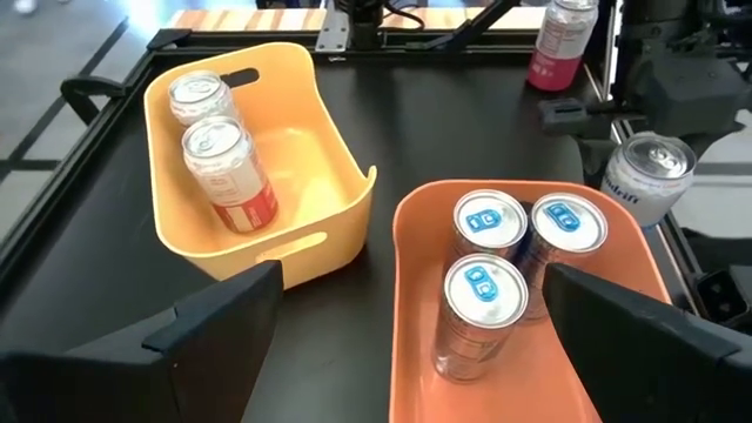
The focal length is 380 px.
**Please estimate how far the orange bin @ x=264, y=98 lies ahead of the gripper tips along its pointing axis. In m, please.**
Approx. 0.413m.

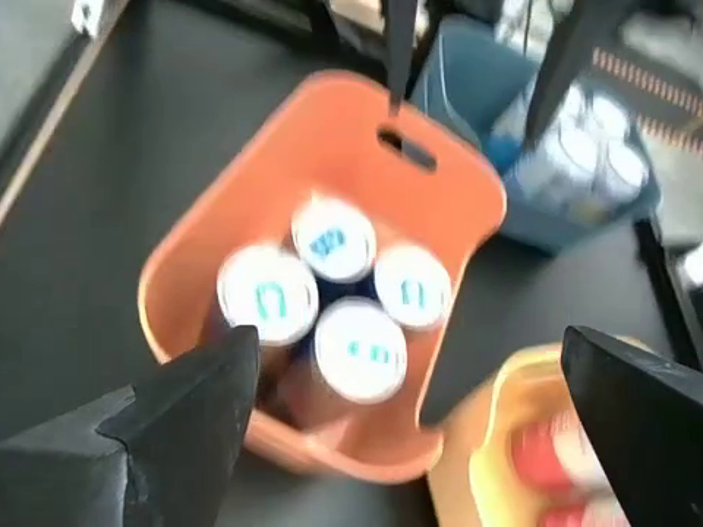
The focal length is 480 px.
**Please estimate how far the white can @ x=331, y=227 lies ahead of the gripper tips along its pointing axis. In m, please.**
Approx. 0.176m.

